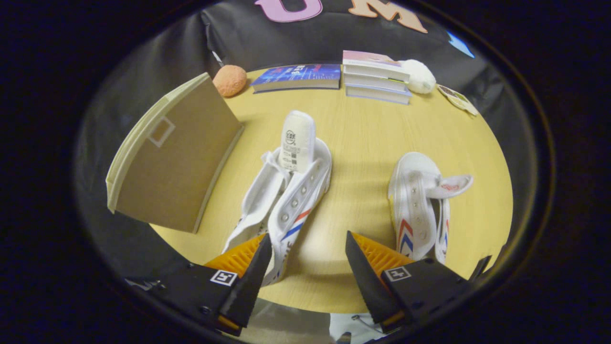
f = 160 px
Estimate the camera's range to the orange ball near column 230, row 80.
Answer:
Approximately 37.3 centimeters.
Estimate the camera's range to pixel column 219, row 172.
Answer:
Approximately 26.7 centimeters.
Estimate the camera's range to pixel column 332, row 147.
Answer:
Approximately 26.1 centimeters.
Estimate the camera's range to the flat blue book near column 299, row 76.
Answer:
Approximately 35.4 centimeters.
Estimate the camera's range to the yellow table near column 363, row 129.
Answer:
Approximately 27.3 centimeters.
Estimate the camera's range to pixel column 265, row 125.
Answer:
Approximately 31.1 centimeters.
